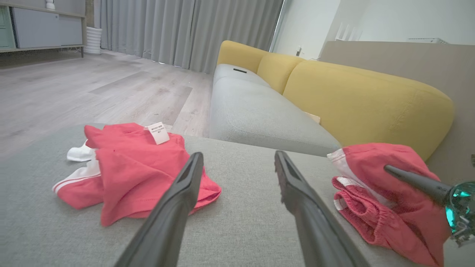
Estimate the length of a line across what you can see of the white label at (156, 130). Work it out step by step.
Actual size: about 3.4 cm
Edges: (153, 124), (163, 142)
Size in the image = sqrt((163 - 153)^2 + (142 - 124)^2) = 21 px
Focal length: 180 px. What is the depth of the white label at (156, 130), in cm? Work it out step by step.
Depth = focal length * actual size / size in the image = 180 * 3.4 / 21 = 29.1 cm
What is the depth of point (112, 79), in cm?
180.7
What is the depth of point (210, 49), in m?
3.42
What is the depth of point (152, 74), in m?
2.45
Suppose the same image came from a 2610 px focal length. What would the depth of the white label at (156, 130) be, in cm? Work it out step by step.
Depth = focal length * actual size / size in the image = 2610 * 3.4 / 21 = 422.6 cm
